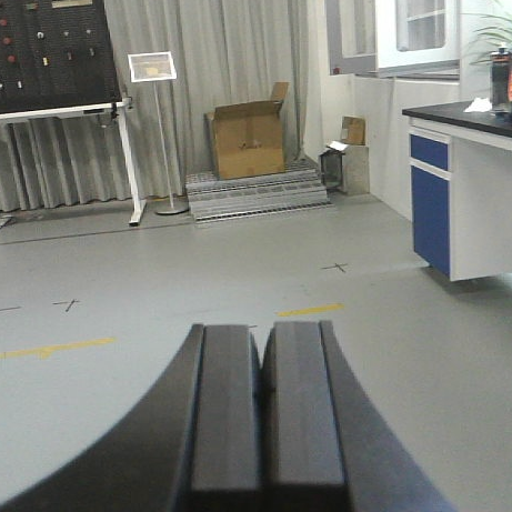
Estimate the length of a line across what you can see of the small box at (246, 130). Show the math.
Real span ≈ 48.7 cm
Opposite edges: (213, 130), (281, 130)
Apparent span = 281 − 213 = 68 px
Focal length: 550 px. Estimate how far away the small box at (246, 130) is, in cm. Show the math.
Depth = focal length × real span ÷ apparent span = 550 × 48.7 ÷ 68 = 393.9 cm
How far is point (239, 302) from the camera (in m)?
2.433
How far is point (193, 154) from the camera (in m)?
4.512
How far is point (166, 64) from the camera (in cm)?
378.5
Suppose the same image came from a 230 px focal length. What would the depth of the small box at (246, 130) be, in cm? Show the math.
Depth = focal length × real span ÷ apparent span = 230 × 48.7 ÷ 68 = 164.7 cm
